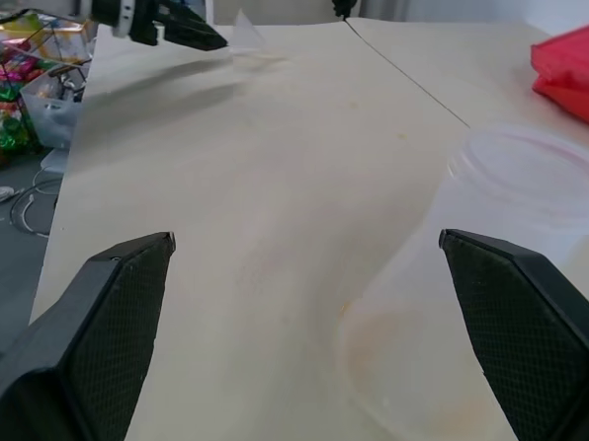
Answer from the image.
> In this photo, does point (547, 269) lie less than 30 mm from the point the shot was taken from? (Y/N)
N
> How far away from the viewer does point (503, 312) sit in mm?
The depth is 76 mm.
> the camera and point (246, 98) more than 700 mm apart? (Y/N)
N
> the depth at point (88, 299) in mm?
The camera is 64 mm from point (88, 299).
